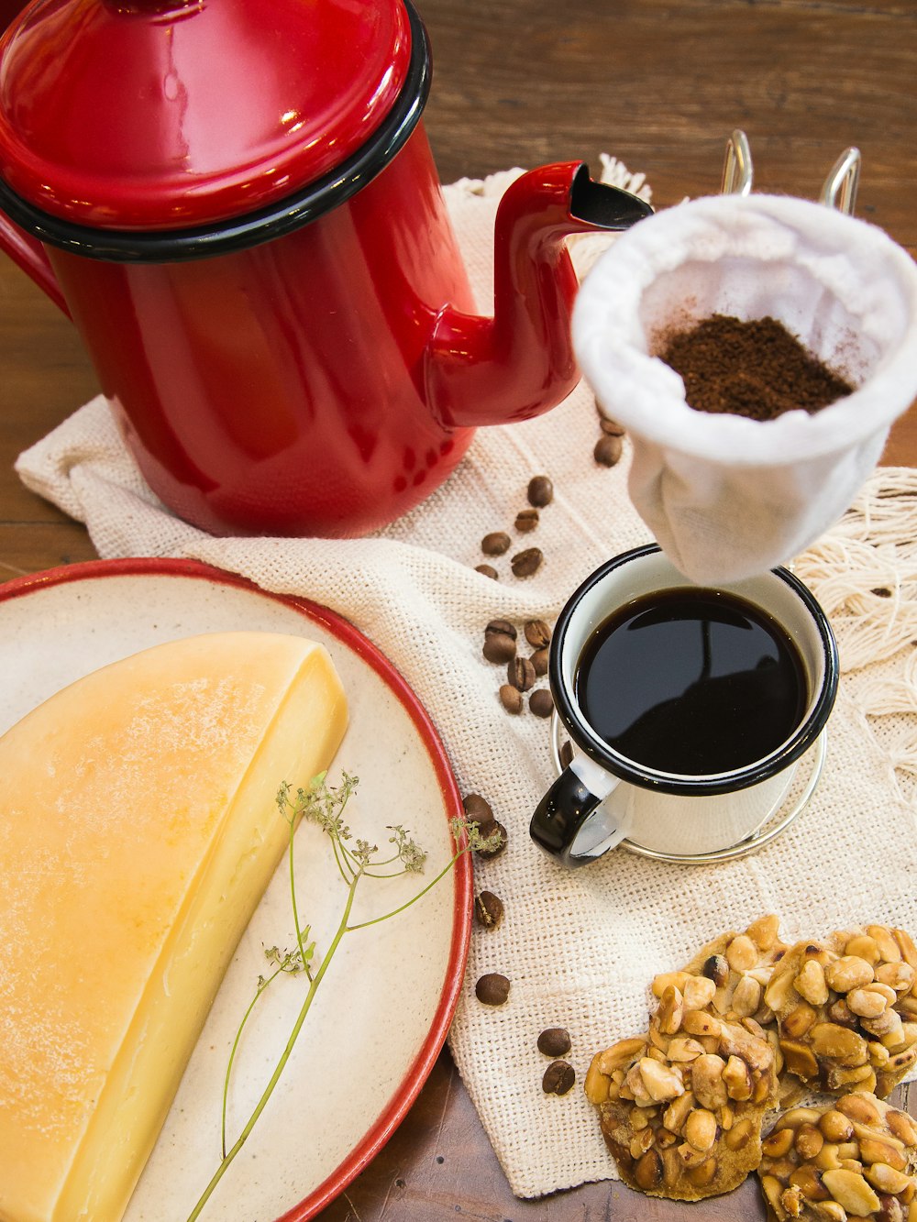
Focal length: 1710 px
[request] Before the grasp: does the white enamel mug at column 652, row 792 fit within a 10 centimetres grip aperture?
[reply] Yes
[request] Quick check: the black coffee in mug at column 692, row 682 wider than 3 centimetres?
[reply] Yes
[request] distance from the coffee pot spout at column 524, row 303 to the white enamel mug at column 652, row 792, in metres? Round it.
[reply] 0.14 metres
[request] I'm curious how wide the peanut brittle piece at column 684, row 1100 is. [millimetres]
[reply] 52 millimetres
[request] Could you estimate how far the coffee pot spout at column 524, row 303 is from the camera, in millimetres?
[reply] 491 millimetres
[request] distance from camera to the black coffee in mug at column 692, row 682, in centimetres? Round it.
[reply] 49 centimetres
